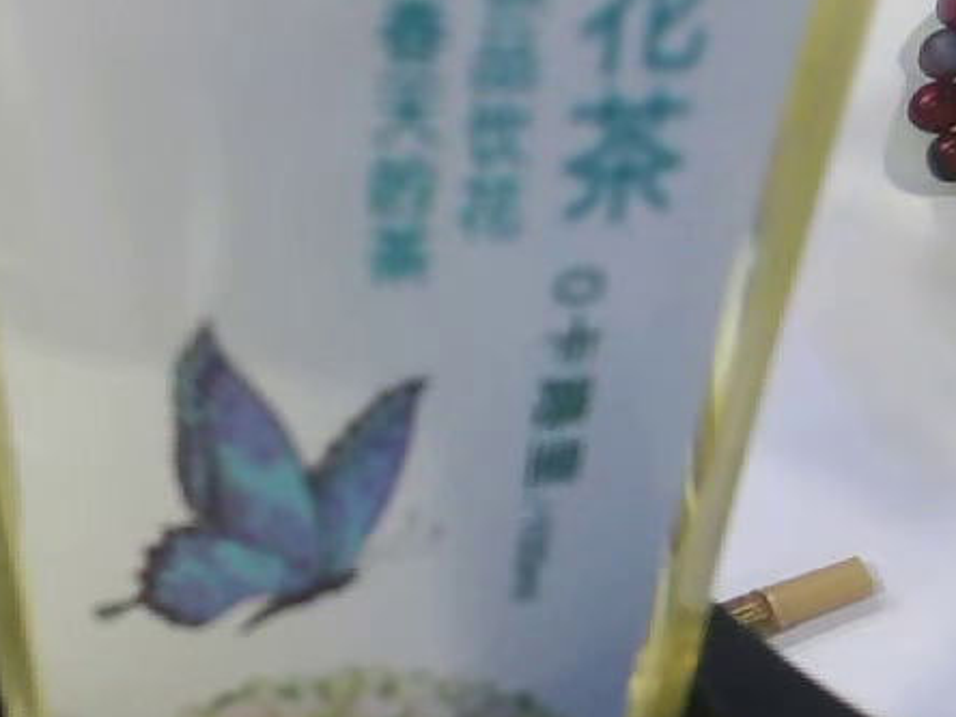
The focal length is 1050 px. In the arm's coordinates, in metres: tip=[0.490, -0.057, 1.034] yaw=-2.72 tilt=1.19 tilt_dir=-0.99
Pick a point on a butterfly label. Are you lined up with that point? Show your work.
Butterfly label: at (261, 479)
Spot straight below the gripper: below the picture
Offset right in the picture ≈ 0.016 m
Offset up in the picture ≈ -0.029 m (measured parallel to the ground, though from here the point appears above the landing spot)
Picture right, in the arm's axes = (cos(yaw), sin(yaw)) = (cos(-2.72), sin(-2.72)) = (-0.912, -0.409)
Picture up, in the arm's axes = (-sin(yaw), cos(yaw)) = (0.409, -0.912)
Move = offset right × picture right + offset up × picture up = 0.016 × (-0.912, -0.409) + (-0.029) × (0.409, -0.912) = (-0.026, 0.020) m
Goal = tip + move = (0.490, -0.057) + (-0.026, 0.020) = (0.464, -0.037) m
Length of the move = √((-0.026)² + 0.020²) = 0.033 m
Lined up (within 0.02 m)? 0.033 ≥ 0.02, so no
